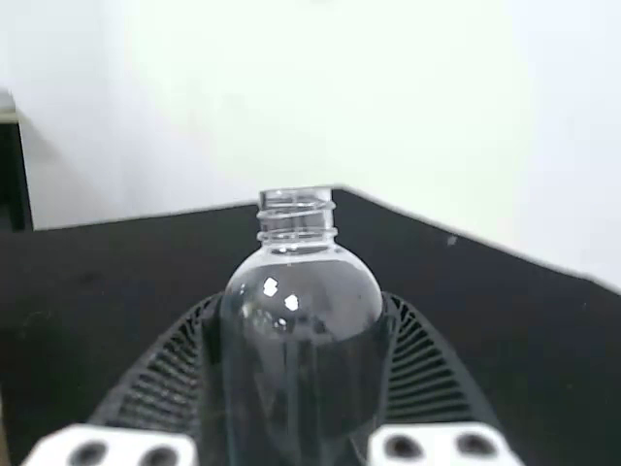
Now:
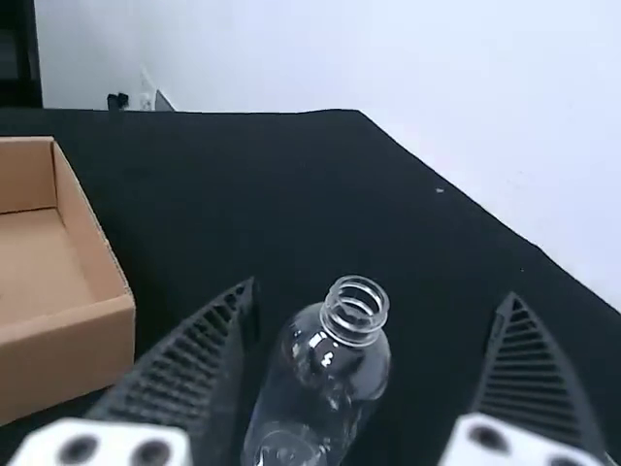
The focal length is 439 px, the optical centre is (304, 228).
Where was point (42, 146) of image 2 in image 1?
out of view
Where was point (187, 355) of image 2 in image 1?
on the gripper
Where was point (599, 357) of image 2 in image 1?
out of view
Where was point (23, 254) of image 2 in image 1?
out of view
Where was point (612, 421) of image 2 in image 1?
out of view
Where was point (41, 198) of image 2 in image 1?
out of view
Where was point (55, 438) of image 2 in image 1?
on the gripper
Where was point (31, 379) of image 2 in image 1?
out of view
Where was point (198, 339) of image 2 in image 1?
on the gripper
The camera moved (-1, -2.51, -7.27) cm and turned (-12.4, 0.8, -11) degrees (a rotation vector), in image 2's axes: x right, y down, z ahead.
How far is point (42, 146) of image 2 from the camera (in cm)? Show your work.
In image 1: out of view, so can't triangulate
Estimated depth ≈ 26.8 cm
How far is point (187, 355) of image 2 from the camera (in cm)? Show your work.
In image 1: it moves with the camera, so can't triangulate
Estimated depth ≈ 10.3 cm
